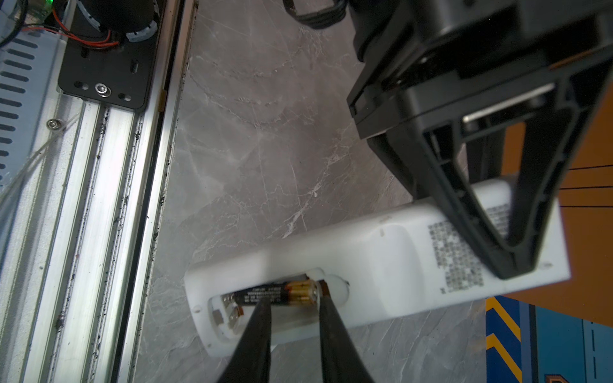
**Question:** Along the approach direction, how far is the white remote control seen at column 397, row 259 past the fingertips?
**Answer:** 12 mm.

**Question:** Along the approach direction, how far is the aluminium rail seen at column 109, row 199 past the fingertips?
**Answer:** 135 mm.

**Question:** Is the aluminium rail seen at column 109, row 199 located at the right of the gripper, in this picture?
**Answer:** No.

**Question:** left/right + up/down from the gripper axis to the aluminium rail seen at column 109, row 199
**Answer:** 196 mm left, then 26 mm down.

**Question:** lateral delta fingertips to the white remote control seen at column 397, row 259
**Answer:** 46 mm right.

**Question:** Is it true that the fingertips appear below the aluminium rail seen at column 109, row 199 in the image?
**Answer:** Yes.

